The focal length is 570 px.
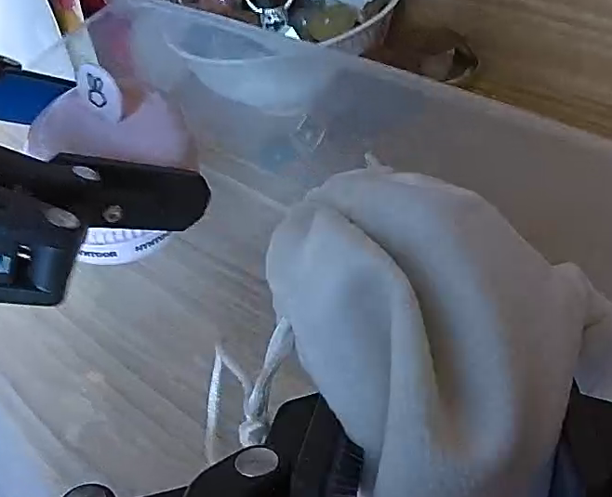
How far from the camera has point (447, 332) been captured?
0.09 m

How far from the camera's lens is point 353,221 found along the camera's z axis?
0.10 m

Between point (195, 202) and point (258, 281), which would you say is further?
point (258, 281)

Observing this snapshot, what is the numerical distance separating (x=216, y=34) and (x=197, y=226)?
7.7cm

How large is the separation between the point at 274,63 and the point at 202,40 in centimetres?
4.1

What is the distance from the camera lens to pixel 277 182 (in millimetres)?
239

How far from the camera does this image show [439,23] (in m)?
0.26

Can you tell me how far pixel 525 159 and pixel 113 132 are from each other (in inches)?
4.42

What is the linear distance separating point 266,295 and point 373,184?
4.31 inches

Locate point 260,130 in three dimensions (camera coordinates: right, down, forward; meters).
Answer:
(-0.020, -0.050, 0.244)

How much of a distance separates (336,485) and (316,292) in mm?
32

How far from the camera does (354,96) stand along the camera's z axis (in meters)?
0.17

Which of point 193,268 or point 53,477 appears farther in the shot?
point 193,268

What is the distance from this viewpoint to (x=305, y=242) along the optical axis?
0.10 metres

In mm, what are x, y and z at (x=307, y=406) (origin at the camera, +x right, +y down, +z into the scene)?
(0, 27, 98)

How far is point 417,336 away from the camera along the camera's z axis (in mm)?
86

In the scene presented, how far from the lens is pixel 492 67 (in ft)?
0.86

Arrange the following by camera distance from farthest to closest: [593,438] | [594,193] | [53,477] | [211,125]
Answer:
[211,125] > [53,477] > [594,193] > [593,438]

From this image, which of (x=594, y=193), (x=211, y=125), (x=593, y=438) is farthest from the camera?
(x=211, y=125)

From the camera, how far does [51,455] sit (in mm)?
185

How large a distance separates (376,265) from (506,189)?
0.08 m

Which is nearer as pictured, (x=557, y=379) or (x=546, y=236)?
(x=557, y=379)

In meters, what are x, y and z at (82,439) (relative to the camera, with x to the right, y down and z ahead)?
(-0.082, 0.067, 0.187)
